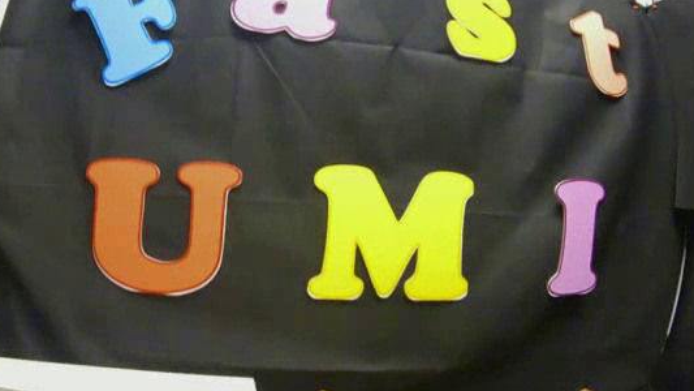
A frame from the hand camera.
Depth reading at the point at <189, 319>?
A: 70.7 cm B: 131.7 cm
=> A
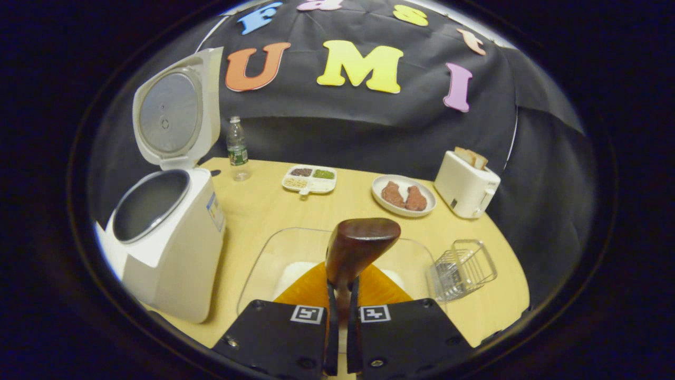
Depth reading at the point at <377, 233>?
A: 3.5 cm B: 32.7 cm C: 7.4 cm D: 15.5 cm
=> C
